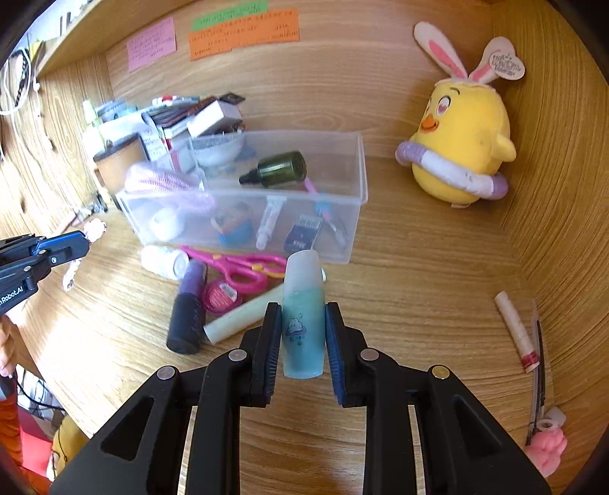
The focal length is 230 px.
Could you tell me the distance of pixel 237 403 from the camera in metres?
0.06

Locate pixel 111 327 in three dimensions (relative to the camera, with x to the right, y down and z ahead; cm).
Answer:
(-19.0, 7.5, 17.2)

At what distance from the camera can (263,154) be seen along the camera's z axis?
1.014ft

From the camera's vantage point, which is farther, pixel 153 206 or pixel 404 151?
pixel 404 151

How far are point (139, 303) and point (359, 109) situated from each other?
41.0 centimetres

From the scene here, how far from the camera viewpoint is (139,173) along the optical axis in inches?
7.18

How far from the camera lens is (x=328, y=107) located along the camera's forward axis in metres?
0.34

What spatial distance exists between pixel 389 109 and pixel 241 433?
0.45 metres

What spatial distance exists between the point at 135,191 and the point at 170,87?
335 millimetres

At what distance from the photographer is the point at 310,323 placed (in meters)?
0.11

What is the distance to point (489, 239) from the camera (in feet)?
0.74

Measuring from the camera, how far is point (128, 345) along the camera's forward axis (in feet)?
0.53

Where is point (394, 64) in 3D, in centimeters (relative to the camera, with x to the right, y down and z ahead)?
(14.6, -29.2, 25.7)

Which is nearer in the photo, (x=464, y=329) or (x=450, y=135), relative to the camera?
(x=464, y=329)

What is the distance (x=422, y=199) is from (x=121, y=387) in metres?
0.40

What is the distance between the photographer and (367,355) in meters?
0.08

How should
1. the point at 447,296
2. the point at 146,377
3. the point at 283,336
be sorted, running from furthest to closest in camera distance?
the point at 447,296 > the point at 146,377 > the point at 283,336

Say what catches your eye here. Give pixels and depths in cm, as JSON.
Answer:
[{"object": "white bottle", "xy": [163, 261], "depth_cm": 19.7}, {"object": "yellow chick plush", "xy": [461, 140], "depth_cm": 19.3}, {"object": "purple tube", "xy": [188, 304], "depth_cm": 16.6}, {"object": "bin", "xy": [360, 167], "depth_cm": 19.8}, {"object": "pale stick", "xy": [243, 316], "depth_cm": 16.9}, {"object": "round pink tin", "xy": [221, 294], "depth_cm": 18.6}]
